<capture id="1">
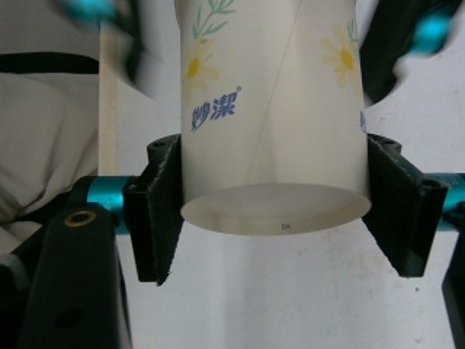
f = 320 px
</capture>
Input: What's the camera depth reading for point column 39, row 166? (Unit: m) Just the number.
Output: 0.362
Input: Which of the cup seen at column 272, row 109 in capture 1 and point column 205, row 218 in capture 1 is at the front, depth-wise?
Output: cup seen at column 272, row 109 in capture 1
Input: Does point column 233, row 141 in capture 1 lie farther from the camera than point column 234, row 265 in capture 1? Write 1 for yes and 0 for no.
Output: 0
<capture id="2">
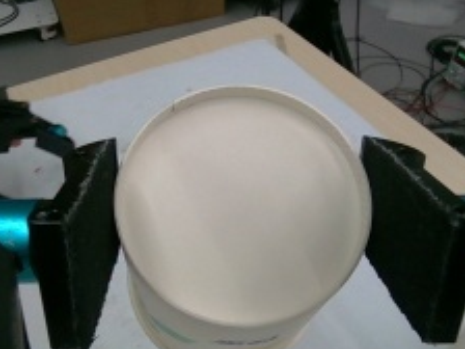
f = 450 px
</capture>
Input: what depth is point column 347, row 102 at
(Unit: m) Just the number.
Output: 0.596
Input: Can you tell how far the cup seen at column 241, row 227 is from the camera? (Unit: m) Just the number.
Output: 0.093
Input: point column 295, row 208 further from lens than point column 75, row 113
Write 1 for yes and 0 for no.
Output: 0
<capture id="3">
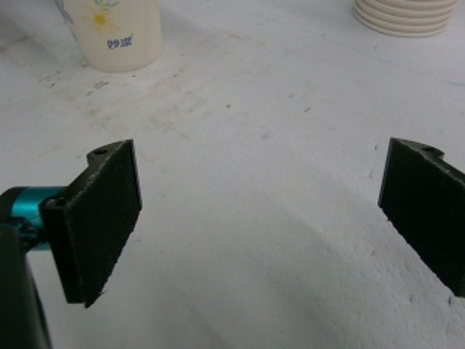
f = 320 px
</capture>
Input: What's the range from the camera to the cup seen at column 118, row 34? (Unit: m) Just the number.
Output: 0.185
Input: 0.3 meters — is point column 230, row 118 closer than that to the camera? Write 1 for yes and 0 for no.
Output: 1
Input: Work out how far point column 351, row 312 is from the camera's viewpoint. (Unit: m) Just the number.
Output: 0.107
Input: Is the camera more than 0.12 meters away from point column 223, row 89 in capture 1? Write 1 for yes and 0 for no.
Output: 0
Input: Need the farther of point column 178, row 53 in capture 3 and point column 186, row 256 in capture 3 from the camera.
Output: point column 178, row 53 in capture 3
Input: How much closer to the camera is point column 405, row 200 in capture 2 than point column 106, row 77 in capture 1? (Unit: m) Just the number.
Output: 0.148
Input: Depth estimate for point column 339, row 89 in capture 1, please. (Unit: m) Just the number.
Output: 0.072
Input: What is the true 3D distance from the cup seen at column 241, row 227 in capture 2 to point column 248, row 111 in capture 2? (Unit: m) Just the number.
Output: 0.027
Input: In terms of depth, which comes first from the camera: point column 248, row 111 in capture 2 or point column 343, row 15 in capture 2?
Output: point column 248, row 111 in capture 2
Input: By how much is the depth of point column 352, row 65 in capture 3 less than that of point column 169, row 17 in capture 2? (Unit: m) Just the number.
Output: 1.830
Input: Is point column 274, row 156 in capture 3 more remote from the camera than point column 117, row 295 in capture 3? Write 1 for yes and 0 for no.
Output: 1
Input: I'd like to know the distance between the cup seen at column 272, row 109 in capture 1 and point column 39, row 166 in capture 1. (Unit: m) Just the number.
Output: 0.371
